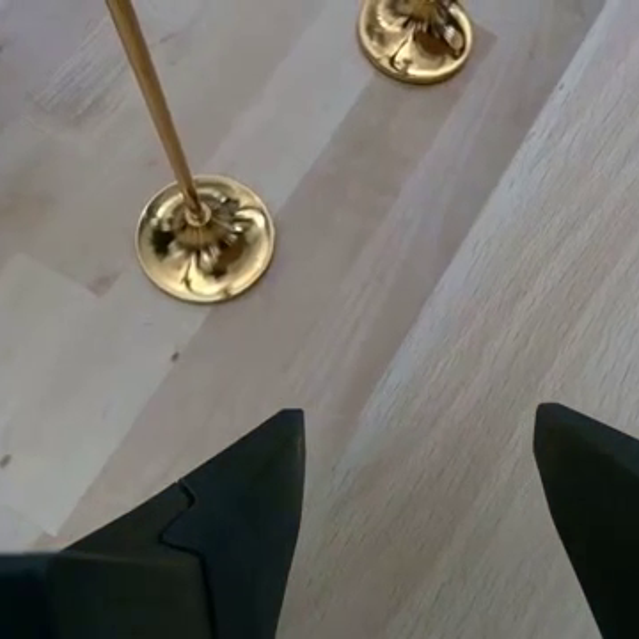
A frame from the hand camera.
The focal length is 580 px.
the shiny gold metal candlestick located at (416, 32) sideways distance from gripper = 1.9 centimeters to the right
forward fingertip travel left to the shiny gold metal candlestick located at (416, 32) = 26.5 centimeters
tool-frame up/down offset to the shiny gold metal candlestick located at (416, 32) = 10.1 centimeters up
